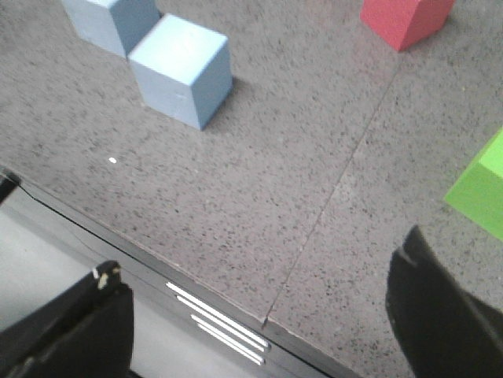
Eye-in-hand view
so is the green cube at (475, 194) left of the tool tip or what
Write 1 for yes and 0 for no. 0
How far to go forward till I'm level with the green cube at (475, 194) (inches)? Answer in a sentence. Only counting the approach direction, the green cube at (475, 194) is forward of the fingertip plane by 6.6 in.
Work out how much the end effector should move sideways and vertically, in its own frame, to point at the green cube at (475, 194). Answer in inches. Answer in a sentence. The alignment correction needed for the green cube at (475, 194) in the end effector's frame is 6.4 in right and 1.6 in down.
